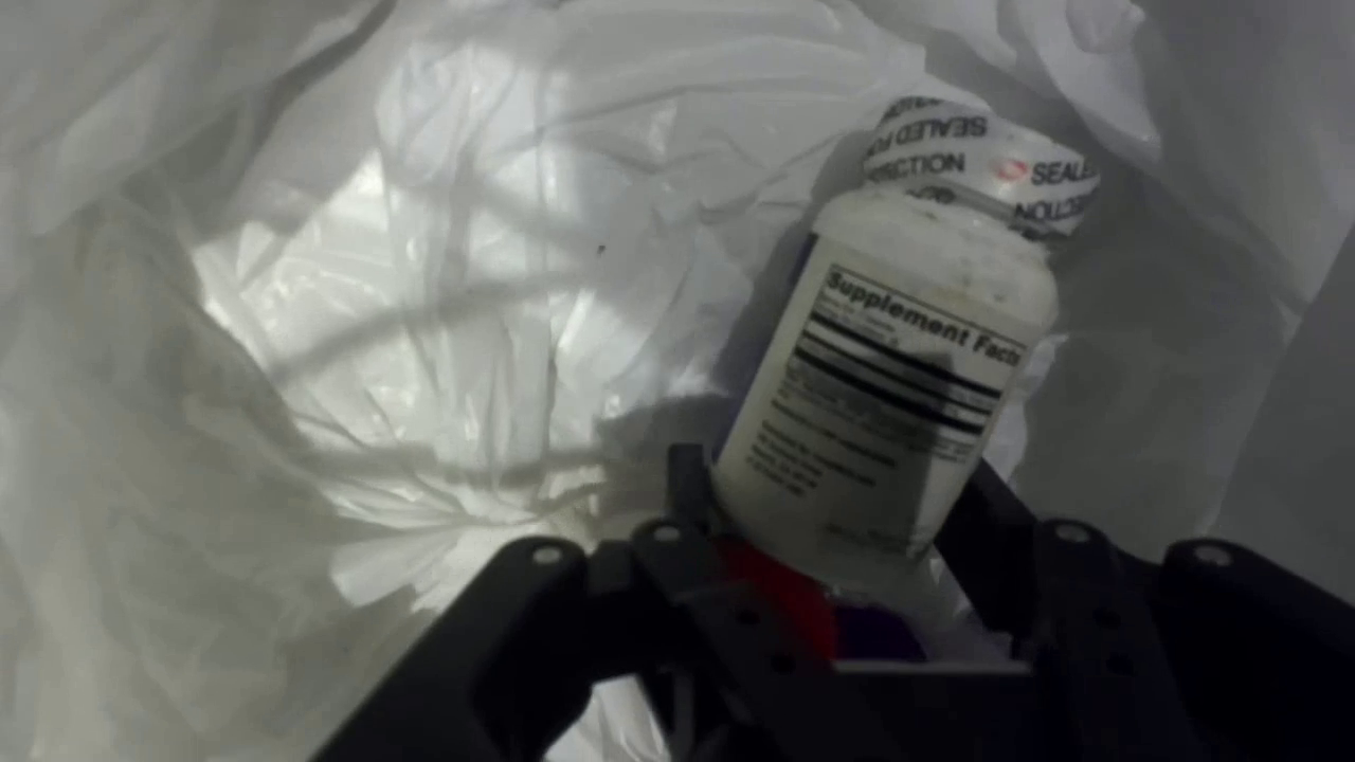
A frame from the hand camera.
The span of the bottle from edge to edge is 4.1 centimeters.
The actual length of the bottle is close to 8.5 centimeters.
